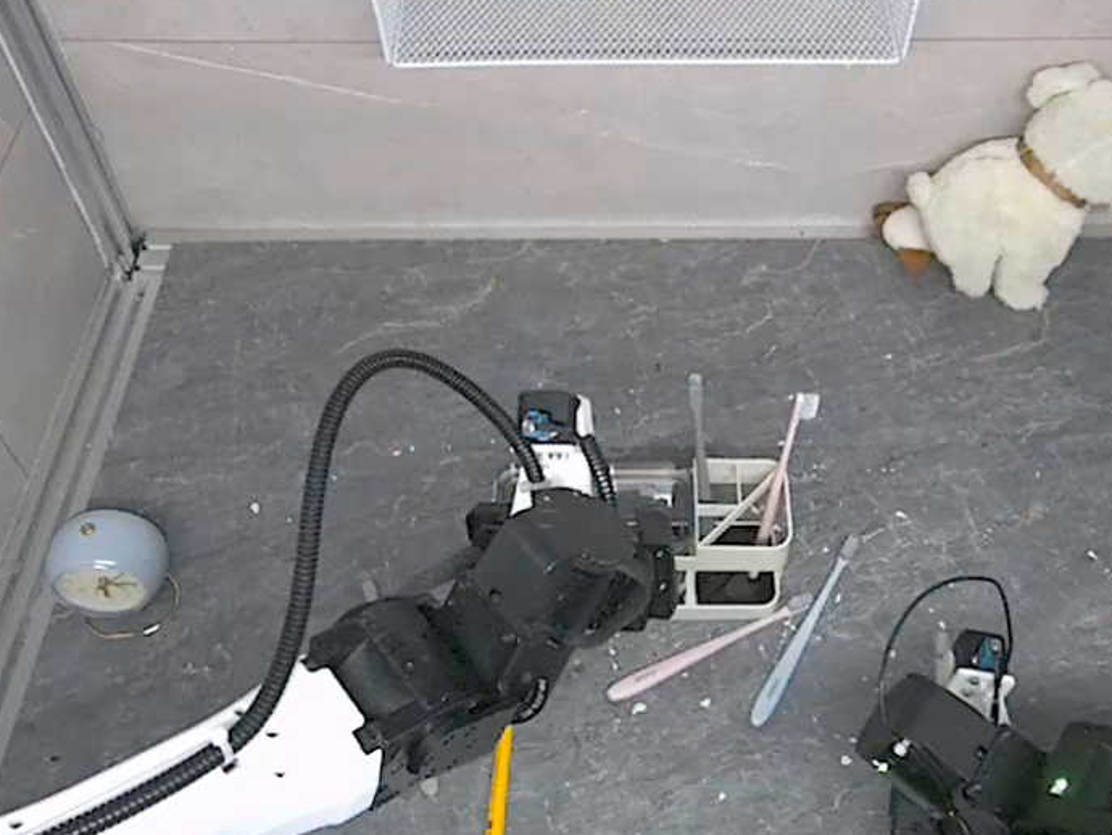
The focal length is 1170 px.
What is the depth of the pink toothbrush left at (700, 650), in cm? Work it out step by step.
True span ≈ 17.5 cm
Edges: (603, 698), (796, 602)
Apparent span = sqrt((796 - 603)^2 + (698 - 602)^2) = 216 px
Depth = focal length * true span / apparent span = 1170 * 17.5 / 216 = 94.8 cm
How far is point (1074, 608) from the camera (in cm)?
96.6
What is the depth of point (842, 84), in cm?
112.1
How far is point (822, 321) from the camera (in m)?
1.166
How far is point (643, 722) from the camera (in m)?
0.905
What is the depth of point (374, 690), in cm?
53.6
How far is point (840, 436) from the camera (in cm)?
107.7
